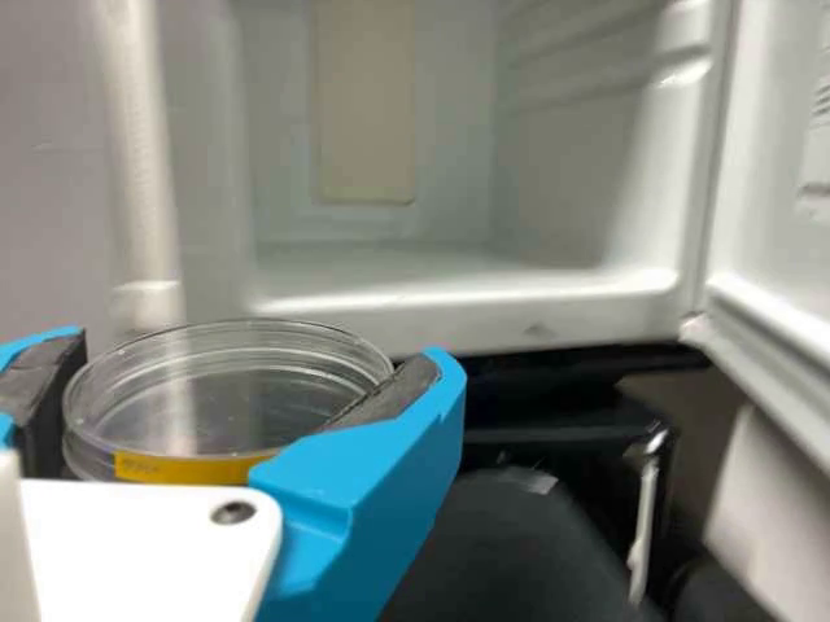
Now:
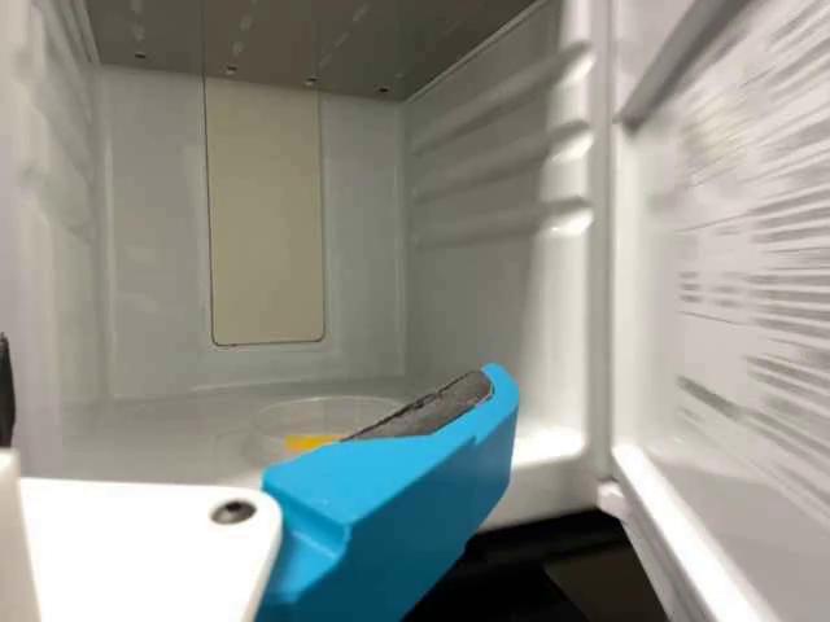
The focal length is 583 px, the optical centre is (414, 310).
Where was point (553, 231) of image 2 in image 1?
[664, 81]
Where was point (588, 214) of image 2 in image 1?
[705, 60]
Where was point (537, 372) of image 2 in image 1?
[632, 220]
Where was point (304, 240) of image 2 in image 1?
[401, 100]
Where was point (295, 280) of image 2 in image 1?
[391, 140]
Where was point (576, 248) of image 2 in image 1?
[688, 95]
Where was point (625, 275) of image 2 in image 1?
[736, 119]
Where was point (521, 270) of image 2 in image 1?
[625, 123]
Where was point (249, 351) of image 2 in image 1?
[348, 206]
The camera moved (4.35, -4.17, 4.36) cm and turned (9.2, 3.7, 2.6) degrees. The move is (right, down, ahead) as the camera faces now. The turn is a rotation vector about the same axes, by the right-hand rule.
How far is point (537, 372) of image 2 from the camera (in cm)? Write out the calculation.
Match in image 1: (632, 220)
Lens distortion: small
Corrected for the turn = (632, 220) rotated by (-9.2, -3.7, -2.6) degrees = (585, 307)
Shift in y = 307 - 372 = -65 px
Pixels from centre = 307 - 310 = -3 px
Depth = (focal length * move down - pixels from centre * move ahead) / shift = (583 * (-4.17) - (-3) * 4.36) / (-65) = (-2431.11 - (-13.08)) / (-65) = -2418.03 / (-65) = 37.2 cm
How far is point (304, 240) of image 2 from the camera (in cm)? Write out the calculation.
Match in image 1: (401, 100)
Lens distortion: small
Corrected for the turn = (401, 100) rotated by (-9.2, -3.7, -2.6) degrees = (357, 202)
Shift in x = 357 - 304 = 53 px
Pixels from centre = 357 - 414 = -57 px
Depth = (focal length * move right - pixels from centre * move ahead) / shift = (583 * 4.35 - (-57) * 4.36) / 53 = (2536.05 - (-248.52)) / 53 = 2784.57 / 53 = 52.5 cm
